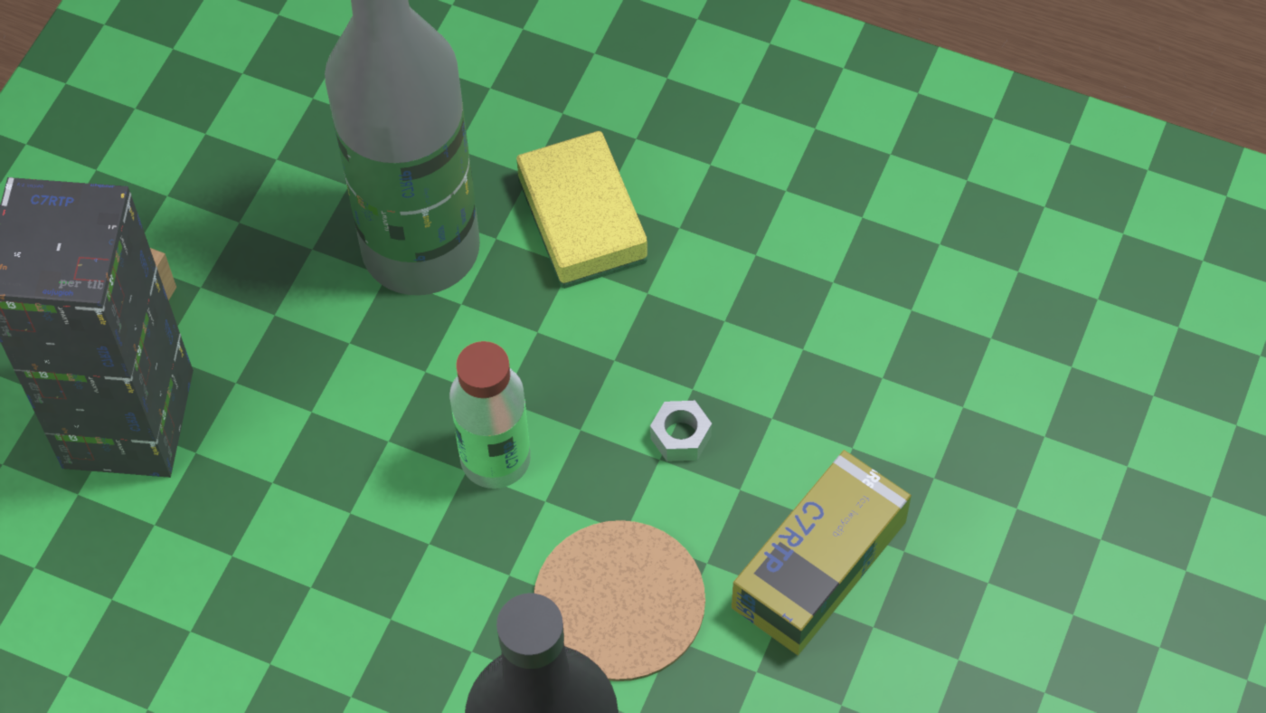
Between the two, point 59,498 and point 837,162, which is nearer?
point 59,498

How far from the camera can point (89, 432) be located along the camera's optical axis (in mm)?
1431

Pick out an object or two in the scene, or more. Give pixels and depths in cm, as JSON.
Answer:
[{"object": "nut", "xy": [685, 416], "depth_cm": 148.1}, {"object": "box", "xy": [820, 552], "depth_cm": 140.3}]

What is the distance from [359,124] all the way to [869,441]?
365 millimetres

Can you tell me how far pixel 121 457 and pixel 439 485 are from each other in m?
0.190

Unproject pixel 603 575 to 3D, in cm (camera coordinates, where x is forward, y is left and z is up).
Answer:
(143.6, 1.7, -12.9)

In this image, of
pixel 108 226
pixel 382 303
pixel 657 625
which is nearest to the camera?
pixel 108 226

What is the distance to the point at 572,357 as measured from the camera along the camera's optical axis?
1512mm

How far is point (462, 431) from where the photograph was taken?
55.73 inches

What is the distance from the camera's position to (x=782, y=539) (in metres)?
1.407

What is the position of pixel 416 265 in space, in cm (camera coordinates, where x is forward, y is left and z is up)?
(150.4, 13.4, 5.6)

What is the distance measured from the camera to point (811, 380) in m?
1.502

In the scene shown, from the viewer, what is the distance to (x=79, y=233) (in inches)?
51.67

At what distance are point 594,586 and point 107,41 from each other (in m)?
0.519

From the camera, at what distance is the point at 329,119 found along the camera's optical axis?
63.03 inches

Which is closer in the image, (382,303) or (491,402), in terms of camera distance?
(491,402)

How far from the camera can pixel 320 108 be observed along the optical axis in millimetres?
1606

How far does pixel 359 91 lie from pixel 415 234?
0.135 m
